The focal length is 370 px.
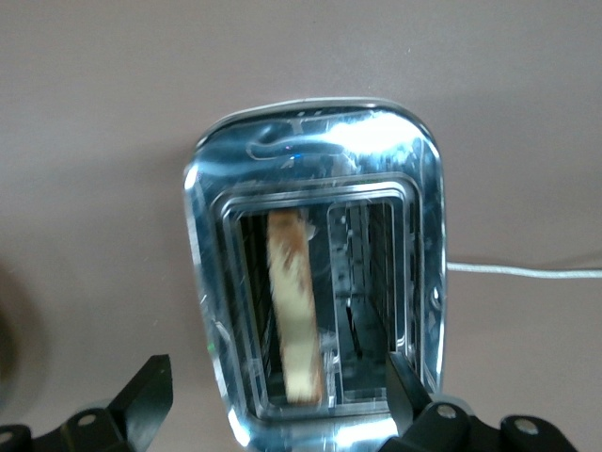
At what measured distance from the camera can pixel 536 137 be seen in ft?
1.211

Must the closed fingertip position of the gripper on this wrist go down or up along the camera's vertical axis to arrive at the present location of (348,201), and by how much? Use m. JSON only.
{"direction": "up", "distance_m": 0.074}

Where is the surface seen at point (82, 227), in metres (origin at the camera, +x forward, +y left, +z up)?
(0.398, 0.244, 0.000)

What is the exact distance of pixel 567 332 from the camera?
0.433m

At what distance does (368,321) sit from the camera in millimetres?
327

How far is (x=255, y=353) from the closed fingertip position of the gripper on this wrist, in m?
0.080

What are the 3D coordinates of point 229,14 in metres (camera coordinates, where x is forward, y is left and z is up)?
(0.338, 0.070, 0.199)

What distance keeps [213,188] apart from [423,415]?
5.94 inches

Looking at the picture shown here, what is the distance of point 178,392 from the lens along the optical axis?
461 millimetres

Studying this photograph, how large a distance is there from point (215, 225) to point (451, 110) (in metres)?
0.275

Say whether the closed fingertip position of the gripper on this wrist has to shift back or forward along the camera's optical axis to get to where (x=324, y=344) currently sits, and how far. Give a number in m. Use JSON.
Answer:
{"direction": "forward", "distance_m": 0.068}

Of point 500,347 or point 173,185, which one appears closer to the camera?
point 173,185

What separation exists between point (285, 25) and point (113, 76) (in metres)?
0.175

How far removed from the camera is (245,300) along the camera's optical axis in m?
0.227

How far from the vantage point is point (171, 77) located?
35.4 cm

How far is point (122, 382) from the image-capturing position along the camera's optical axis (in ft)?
1.500

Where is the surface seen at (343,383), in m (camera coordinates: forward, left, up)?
(0.257, -0.029, -0.110)

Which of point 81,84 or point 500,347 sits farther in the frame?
point 500,347

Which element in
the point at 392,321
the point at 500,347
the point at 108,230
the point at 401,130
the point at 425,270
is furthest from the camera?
the point at 500,347

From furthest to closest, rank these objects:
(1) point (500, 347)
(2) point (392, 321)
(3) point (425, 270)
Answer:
(1) point (500, 347)
(2) point (392, 321)
(3) point (425, 270)

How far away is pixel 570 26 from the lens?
340 millimetres

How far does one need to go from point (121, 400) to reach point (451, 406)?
0.103 m

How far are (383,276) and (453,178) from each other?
181 mm

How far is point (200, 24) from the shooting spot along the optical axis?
0.341m

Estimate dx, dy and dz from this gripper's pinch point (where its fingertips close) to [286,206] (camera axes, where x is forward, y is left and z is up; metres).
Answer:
(0.041, -0.001, 0.071)

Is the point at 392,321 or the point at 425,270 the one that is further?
the point at 392,321
